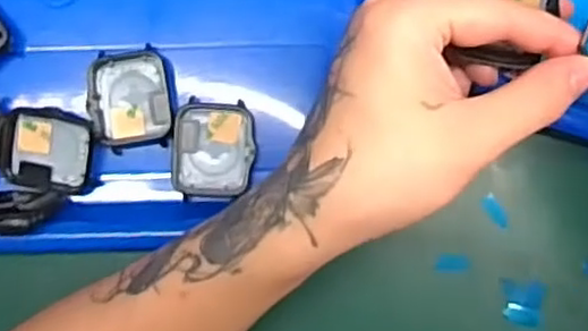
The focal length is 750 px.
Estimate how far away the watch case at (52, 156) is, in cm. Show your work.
Endpoints: (0, 151), (93, 151)
Real size ≈ 4.3 cm
Apparent size = 93 - 0 = 93 px
Depth = focal length * real size / apparent size = 750 * 4.3 / 93 = 34.7 cm
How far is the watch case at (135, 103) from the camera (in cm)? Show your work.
Endpoints: (128, 51), (128, 147)
Real size ≈ 4.6 cm
Apparent size = 147 - 51 = 96 px
Depth = focal length * real size / apparent size = 750 * 4.6 / 96 = 35.9 cm
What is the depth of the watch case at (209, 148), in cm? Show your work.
Endpoints: (214, 103), (214, 198)
Real size ≈ 4.6 cm
Apparent size = 198 - 103 = 95 px
Depth = focal length * real size / apparent size = 750 * 4.6 / 95 = 36.3 cm
